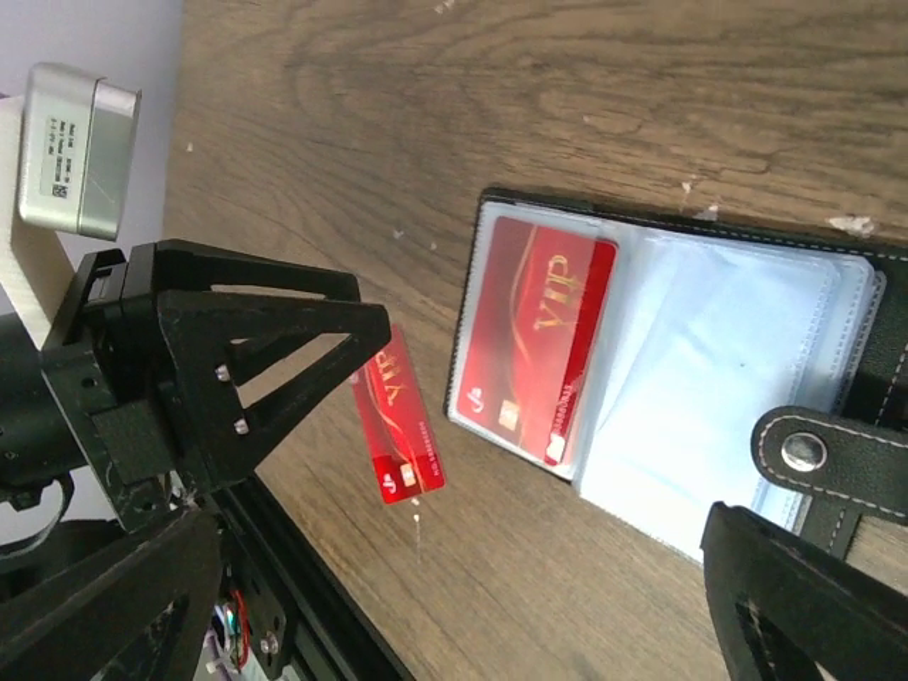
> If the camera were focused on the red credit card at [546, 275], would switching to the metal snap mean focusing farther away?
no
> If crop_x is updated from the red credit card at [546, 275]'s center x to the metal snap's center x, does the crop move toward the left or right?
right
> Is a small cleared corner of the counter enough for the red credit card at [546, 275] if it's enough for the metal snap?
no
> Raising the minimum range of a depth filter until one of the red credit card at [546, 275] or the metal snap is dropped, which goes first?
the metal snap
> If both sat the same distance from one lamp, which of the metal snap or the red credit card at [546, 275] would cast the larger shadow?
the red credit card
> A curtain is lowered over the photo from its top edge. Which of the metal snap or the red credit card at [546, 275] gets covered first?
the red credit card
